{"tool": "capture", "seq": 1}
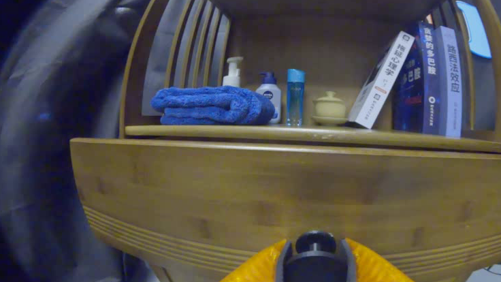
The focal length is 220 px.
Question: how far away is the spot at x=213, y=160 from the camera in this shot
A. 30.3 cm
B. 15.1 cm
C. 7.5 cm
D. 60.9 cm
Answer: B.

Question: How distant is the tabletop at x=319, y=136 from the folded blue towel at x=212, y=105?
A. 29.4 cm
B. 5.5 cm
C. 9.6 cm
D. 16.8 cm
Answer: D.

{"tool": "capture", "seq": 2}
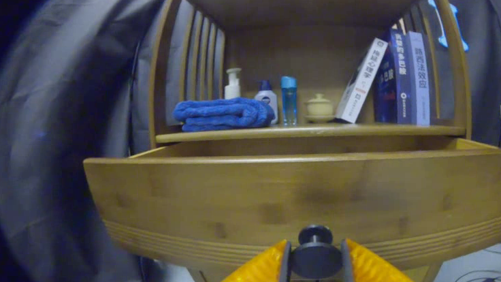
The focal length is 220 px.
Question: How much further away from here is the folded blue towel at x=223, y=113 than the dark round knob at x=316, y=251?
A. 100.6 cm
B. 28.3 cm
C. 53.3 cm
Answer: B.

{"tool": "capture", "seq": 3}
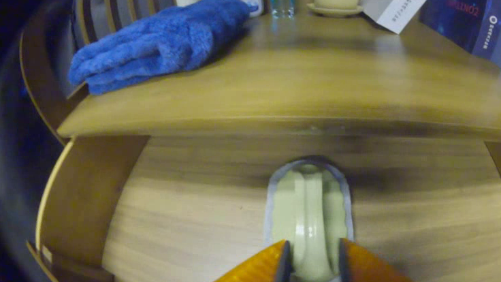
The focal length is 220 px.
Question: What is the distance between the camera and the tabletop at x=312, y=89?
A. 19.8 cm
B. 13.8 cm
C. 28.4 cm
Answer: B.

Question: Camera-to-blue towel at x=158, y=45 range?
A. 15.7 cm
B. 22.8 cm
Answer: A.

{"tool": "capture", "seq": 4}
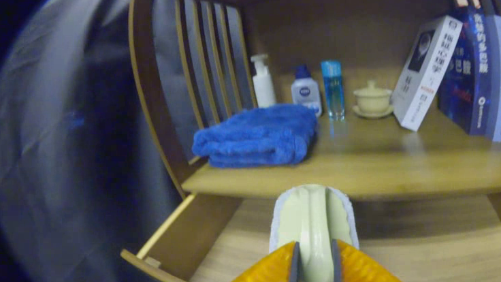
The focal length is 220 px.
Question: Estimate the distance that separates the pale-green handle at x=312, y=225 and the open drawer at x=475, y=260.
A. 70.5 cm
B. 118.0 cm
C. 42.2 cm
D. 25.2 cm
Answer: D.

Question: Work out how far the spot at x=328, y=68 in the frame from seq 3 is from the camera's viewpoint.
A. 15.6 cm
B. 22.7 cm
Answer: A.

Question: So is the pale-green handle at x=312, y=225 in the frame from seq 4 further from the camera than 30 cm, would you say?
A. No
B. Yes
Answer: A.

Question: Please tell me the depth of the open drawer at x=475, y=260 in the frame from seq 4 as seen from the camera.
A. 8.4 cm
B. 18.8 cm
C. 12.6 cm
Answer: C.

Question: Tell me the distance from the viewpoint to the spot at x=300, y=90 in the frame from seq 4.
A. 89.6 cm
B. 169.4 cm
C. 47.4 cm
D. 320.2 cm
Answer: C.

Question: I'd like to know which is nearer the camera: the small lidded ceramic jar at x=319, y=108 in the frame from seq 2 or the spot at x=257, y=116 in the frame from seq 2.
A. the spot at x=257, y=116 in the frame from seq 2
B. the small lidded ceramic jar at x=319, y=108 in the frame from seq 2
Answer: A.

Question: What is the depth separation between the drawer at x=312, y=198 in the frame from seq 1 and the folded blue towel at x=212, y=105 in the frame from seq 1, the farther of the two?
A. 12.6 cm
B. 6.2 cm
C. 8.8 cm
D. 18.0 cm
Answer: D.

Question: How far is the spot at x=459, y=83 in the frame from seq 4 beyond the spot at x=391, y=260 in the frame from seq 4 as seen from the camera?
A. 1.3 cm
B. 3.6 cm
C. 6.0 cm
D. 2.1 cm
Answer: C.

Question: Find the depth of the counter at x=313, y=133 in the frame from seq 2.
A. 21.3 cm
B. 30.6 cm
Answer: B.

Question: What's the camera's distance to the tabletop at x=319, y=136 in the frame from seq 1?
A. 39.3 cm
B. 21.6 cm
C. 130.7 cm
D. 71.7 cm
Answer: B.

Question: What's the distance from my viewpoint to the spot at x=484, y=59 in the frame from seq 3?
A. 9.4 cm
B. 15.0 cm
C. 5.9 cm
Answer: B.

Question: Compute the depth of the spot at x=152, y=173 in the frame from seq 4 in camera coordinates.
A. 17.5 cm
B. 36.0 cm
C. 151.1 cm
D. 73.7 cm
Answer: D.

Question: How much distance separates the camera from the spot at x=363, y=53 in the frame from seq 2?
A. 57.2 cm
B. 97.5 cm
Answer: A.

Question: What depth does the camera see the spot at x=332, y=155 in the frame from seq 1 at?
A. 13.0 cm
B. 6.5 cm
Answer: A.

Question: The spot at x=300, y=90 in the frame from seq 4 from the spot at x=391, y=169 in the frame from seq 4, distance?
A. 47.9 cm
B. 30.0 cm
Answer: B.

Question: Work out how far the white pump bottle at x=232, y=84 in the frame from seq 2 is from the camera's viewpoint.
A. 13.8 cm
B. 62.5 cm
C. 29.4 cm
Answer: B.

